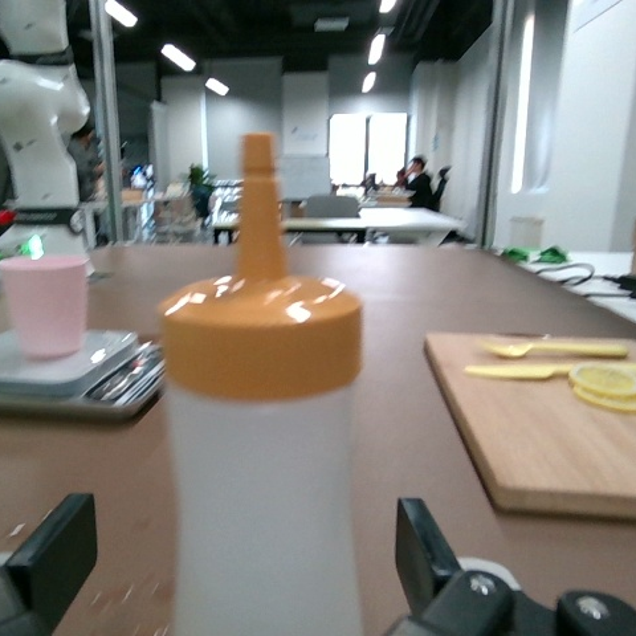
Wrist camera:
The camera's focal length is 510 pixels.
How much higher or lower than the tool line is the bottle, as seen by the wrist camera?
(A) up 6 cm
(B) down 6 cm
(A) up 6 cm
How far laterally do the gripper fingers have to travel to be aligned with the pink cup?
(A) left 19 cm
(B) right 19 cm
(A) left 19 cm
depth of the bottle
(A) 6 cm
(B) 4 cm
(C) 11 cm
(C) 11 cm
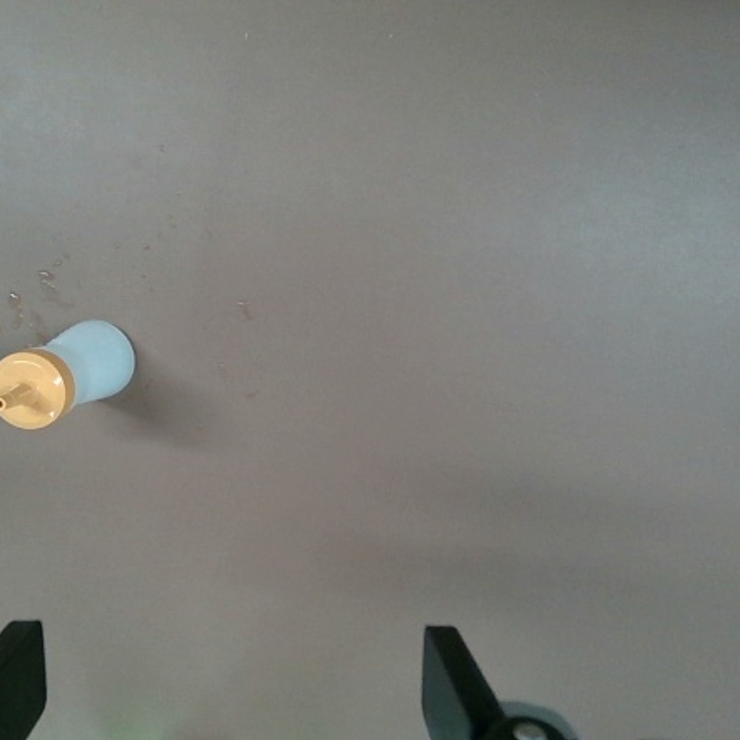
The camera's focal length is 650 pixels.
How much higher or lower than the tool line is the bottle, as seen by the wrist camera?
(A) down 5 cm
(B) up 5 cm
(B) up 5 cm
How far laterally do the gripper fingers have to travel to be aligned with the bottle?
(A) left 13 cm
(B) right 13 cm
(A) left 13 cm
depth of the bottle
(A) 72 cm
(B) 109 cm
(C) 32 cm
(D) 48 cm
(D) 48 cm
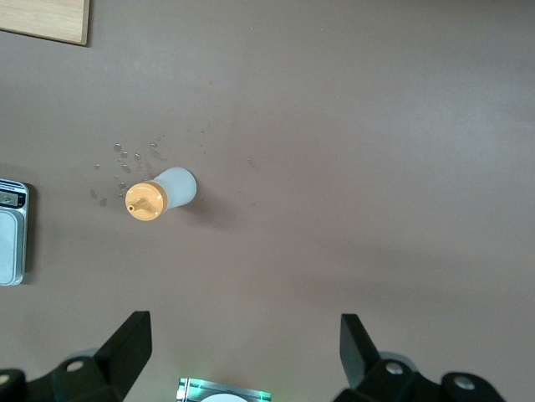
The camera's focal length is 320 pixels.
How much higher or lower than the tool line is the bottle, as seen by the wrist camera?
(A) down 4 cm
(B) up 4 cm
(B) up 4 cm
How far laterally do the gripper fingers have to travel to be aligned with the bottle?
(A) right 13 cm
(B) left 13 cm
(B) left 13 cm
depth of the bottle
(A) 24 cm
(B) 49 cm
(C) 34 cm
(B) 49 cm
